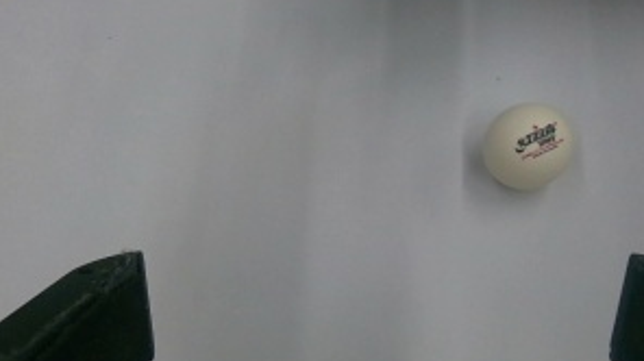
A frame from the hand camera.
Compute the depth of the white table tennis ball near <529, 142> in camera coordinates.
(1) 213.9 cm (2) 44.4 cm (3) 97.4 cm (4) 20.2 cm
4
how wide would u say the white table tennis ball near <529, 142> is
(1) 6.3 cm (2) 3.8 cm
2
